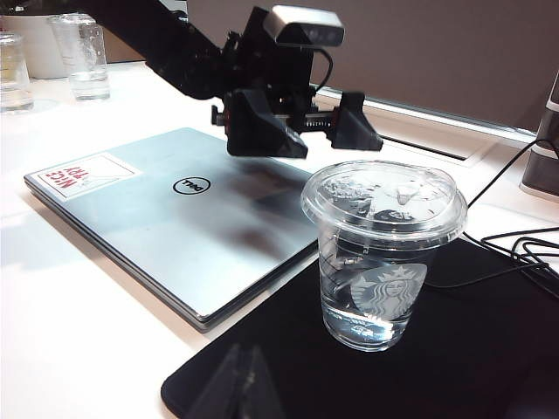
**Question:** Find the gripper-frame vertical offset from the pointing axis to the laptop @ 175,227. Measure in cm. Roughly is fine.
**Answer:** You'd move 12 centimeters down.

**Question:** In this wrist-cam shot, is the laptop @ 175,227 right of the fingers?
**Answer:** Nope

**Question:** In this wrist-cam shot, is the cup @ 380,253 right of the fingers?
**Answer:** Yep

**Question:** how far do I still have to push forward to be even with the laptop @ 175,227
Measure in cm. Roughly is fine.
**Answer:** The laptop @ 175,227 is 24 centimeters ahead.

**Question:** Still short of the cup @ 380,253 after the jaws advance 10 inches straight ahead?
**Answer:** Nope

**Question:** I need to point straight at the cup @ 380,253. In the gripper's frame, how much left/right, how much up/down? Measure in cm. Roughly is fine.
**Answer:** It's 6 centimeters right and 5 centimeters down in the gripper's frame.

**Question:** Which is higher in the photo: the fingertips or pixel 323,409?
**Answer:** The fingertips are higher in the photo.

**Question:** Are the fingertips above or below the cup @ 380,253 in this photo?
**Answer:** In the photo, the fingertips are below the cup @ 380,253.

